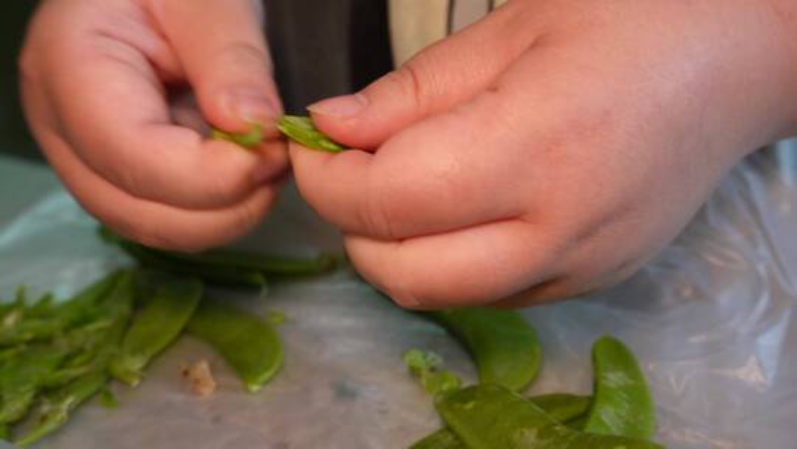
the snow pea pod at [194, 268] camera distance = 45.3 centimeters
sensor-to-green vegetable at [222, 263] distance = 45.1 centimeters
